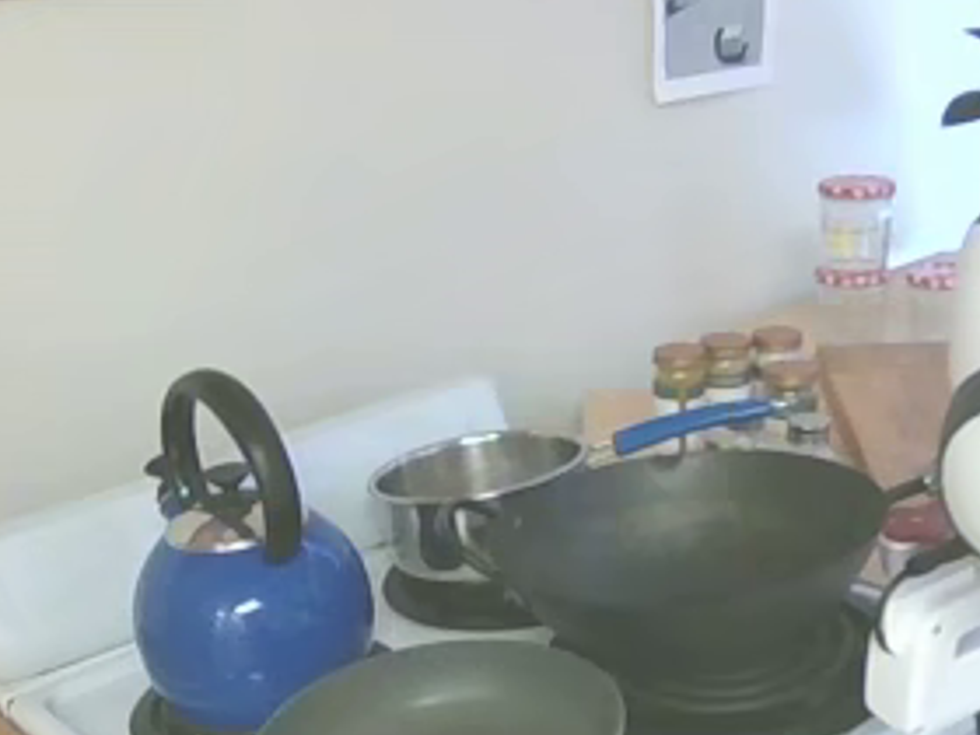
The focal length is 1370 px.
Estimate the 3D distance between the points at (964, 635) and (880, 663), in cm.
4.3
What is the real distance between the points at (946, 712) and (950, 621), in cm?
5.3
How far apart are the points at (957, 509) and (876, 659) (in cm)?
15.0
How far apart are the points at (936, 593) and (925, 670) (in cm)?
3.8
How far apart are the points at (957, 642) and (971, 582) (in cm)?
3.1
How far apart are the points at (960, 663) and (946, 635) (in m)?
0.023
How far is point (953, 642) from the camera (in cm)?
67.8
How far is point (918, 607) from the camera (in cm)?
66.4
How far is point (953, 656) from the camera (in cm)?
67.8
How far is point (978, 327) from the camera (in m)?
0.634
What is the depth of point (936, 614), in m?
0.661
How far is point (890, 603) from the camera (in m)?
0.664
